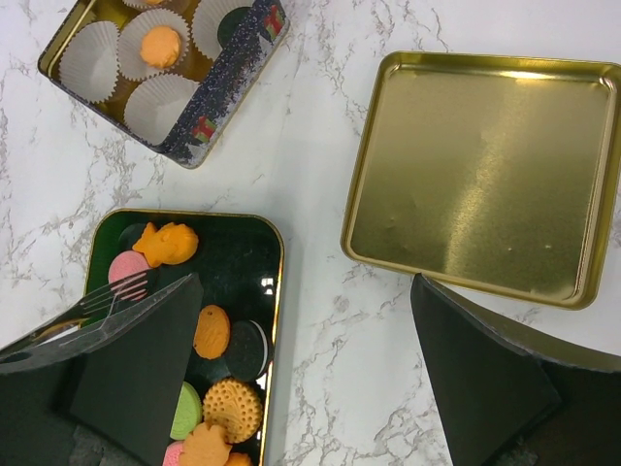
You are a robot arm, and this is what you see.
If the camera were centred on the orange cookie and should pan to centre the gold lid, which pan direction would be an error, left or right?
A: left
B: right

A: left

Going sideways from the left border of the picture to the gold lid, would the path cross the orange cookie's horizontal position?
A: yes
B: no

A: yes

Rotating the picture 90 degrees counterclockwise, which would sit farther right, the gold lid or the orange cookie?
A: the gold lid
B: the orange cookie

A: the gold lid

